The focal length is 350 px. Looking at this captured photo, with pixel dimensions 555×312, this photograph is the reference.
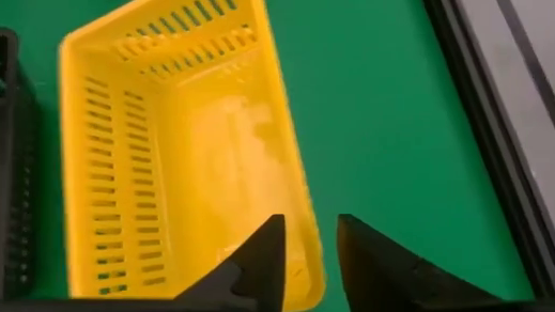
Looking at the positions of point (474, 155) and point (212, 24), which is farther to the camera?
point (474, 155)

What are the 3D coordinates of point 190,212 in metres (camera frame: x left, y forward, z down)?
(0.052, 0.205, 0.034)

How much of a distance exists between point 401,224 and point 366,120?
0.082 meters

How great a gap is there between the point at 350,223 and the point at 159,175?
0.461ft

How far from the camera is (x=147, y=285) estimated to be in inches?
6.69

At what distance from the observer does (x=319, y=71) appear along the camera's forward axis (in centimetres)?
27.3

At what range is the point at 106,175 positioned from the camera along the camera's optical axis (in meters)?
0.166

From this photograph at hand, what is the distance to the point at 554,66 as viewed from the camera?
1.060 m

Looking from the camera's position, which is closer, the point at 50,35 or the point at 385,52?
the point at 50,35

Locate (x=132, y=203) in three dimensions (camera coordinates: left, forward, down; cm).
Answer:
(7.4, 17.6, 2.4)

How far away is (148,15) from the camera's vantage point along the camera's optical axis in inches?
6.92

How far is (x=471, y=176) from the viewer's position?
0.262 meters

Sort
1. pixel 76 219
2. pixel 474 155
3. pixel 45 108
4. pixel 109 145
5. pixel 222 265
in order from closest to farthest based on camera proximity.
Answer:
1. pixel 222 265
2. pixel 76 219
3. pixel 109 145
4. pixel 45 108
5. pixel 474 155

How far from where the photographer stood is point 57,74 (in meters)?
0.241

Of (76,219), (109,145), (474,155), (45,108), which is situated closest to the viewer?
(76,219)

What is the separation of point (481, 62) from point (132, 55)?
0.259m

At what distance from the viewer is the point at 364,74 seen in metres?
0.278

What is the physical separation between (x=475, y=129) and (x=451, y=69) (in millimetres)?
54

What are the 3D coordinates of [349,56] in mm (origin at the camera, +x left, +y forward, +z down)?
(-58, 281, -80)

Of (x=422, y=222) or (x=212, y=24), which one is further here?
(x=422, y=222)

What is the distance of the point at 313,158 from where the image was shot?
24.8cm

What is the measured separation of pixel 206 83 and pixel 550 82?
4.048ft

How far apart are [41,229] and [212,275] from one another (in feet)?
0.634
